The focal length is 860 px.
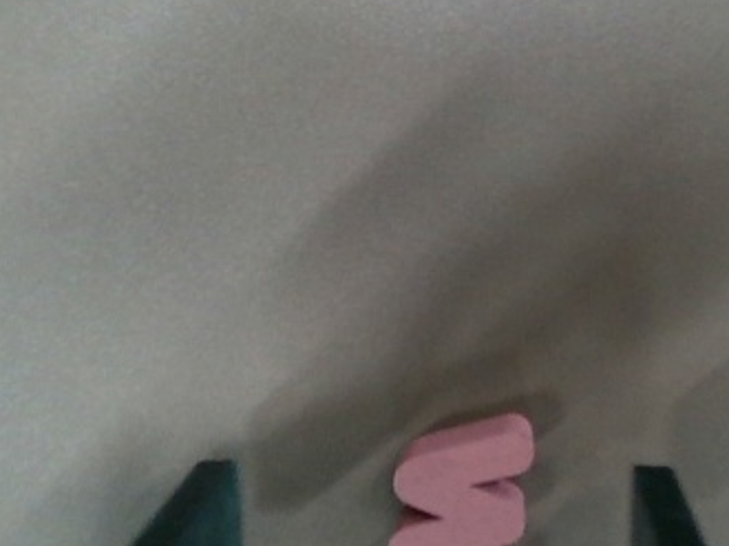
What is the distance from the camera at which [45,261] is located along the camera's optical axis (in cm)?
16.2

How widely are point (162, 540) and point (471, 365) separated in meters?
0.058

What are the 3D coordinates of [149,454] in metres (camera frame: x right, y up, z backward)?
(-0.039, -0.033, -0.170)

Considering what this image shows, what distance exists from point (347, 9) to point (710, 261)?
77mm

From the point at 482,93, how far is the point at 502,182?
0.052 feet

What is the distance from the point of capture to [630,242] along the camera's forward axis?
147mm

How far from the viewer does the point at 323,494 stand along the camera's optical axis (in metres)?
0.168

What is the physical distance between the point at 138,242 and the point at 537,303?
0.235ft

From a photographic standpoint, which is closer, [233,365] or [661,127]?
[661,127]

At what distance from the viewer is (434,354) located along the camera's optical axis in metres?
0.158

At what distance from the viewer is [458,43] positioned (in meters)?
0.142

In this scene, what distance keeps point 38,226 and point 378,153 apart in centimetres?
6.1

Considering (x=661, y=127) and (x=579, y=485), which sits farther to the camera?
(x=579, y=485)

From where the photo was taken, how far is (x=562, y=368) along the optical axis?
15.5 centimetres

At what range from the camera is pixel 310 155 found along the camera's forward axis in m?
0.150

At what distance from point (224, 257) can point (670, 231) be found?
0.260 ft

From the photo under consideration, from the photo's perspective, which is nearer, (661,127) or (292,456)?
(661,127)

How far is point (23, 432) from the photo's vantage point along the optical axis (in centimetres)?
17.2

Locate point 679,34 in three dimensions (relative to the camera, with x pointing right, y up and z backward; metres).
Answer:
(0.053, 0.040, -0.136)

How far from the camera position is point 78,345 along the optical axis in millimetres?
166

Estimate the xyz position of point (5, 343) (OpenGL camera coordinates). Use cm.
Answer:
(-6.4, -1.2, -16.7)
